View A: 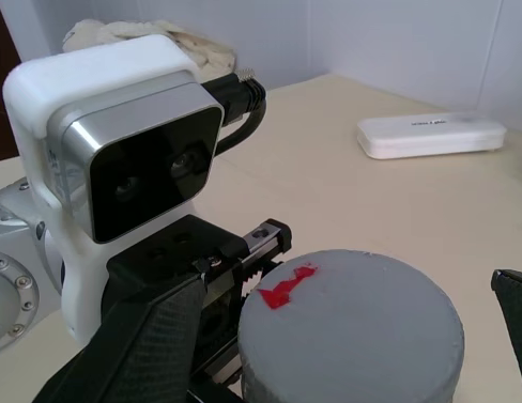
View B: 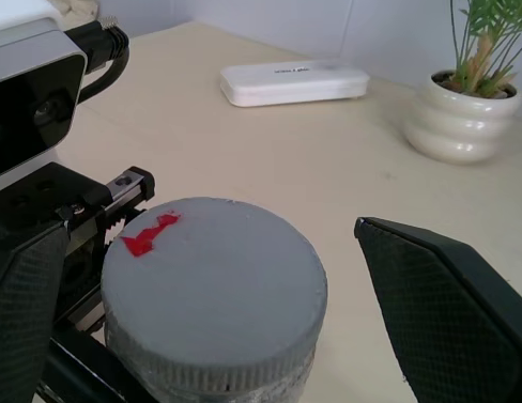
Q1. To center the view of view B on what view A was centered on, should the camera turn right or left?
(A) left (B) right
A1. A

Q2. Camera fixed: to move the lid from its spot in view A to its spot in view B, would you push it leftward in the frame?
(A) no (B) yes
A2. B

